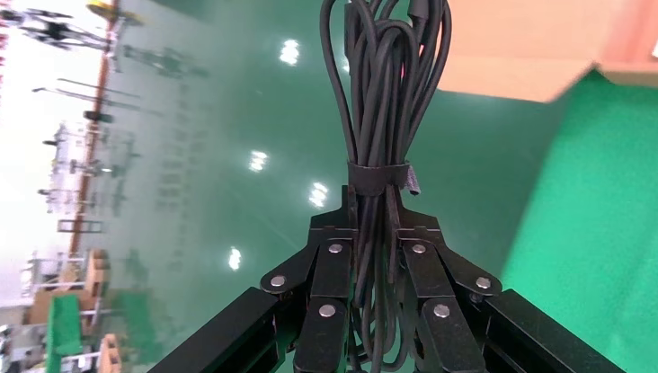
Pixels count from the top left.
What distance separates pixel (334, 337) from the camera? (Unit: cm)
8.6 centimetres

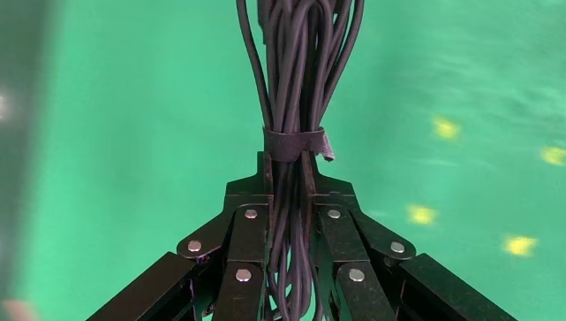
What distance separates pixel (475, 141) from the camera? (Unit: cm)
26.1 centimetres

